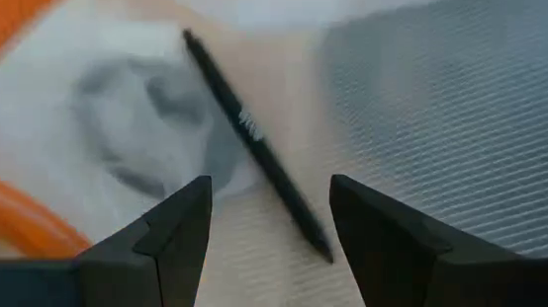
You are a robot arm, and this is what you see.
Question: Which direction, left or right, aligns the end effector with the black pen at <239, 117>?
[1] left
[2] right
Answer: 1

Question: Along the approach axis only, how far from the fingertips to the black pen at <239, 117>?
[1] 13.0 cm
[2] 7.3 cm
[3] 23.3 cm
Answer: 2

